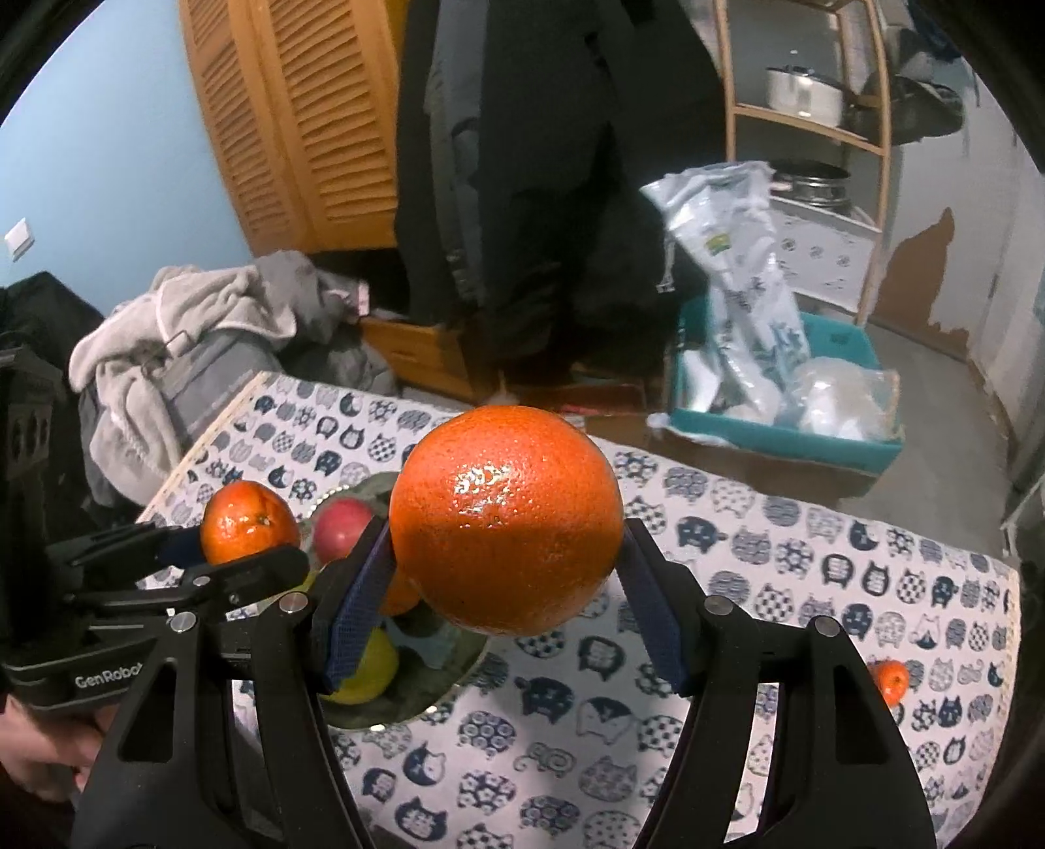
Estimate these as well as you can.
(1) Hey, in this wrist-cam shot, is the apple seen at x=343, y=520 down or up from the teal box seen at x=829, y=337?
Solution: Down
(2) With the gripper camera view in mind, would the large orange seen at x=506, y=511 be narrower than 0.1 meters? Answer yes or no.
Solution: Yes
(3) Horizontal direction for moving the large orange seen at x=506, y=511 to the teal box seen at x=829, y=337? (left/right)
Solution: Right
(4) To end up at the apple, should the teal box seen at x=829, y=337 be nudged left or right?
Solution: Left
(5) The small orange seen at x=245, y=517 stays where it is. Does the teal box seen at x=829, y=337 need to move up or down in the image to get there?
Solution: Down
(6) What horizontal direction, left or right, takes the small orange seen at x=245, y=517 to the large orange seen at x=506, y=511 in this picture?
Solution: Right
